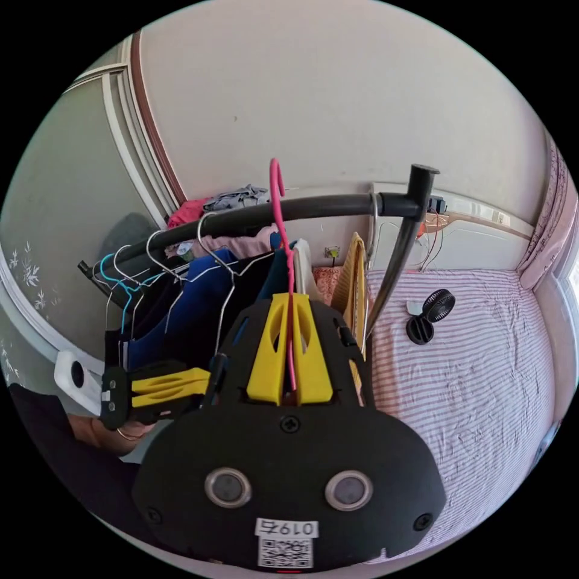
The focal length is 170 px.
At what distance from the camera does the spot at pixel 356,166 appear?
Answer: 0.848 m.
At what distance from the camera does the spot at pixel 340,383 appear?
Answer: 0.061 m.
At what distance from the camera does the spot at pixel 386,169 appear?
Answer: 0.822 m.
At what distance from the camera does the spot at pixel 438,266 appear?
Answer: 1.182 m.
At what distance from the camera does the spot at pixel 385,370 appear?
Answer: 0.885 m.
